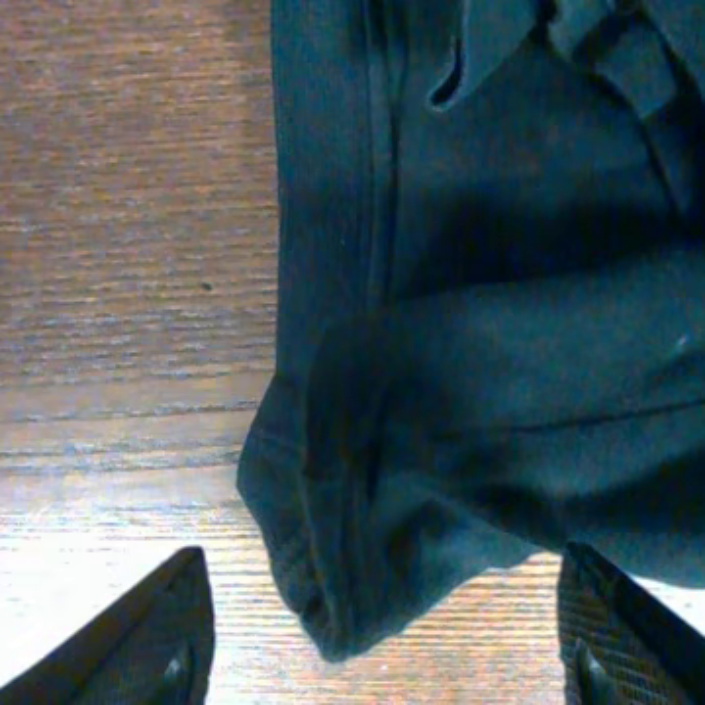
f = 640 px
**Question:** Which way, and how far, should the hand shift sideways to be centered on the cloth located at (647,216)? Tell me briefly.
**Answer:** 5.1 cm to the right.

**Question:** Along the approach axis only, how far from the fingertips to the cloth located at (647,216)? Tell me briefly.
**Answer:** 5.1 cm more.

